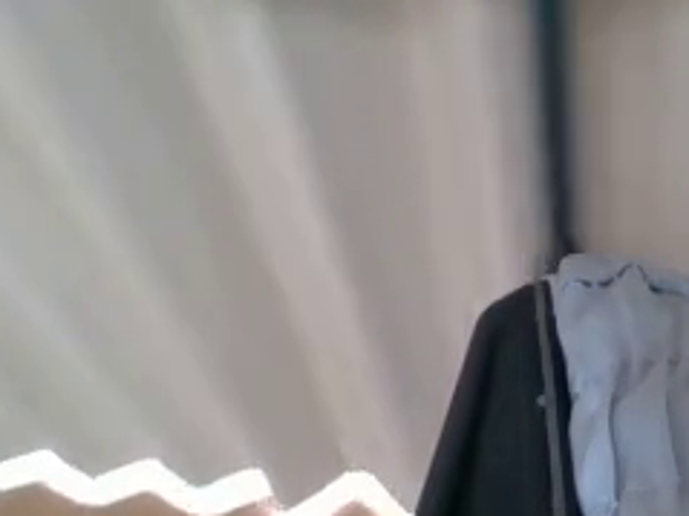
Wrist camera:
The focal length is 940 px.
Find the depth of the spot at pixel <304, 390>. In camera coordinates, the spot at pixel <304, 390> has a depth of 108 centimetres.
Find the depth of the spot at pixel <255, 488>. In camera coordinates, the spot at pixel <255, 488> has a depth of 133 centimetres.
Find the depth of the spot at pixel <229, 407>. In camera coordinates, the spot at pixel <229, 407> has a depth of 115 centimetres.
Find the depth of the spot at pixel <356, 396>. In camera coordinates, the spot at pixel <356, 396> has a depth of 106 centimetres.
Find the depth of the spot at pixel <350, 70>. In camera coordinates, the spot at pixel <350, 70> has a depth of 73 centimetres.
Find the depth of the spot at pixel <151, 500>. In camera coordinates, the spot at pixel <151, 500> has a depth of 148 centimetres.
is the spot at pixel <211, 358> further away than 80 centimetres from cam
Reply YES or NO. YES
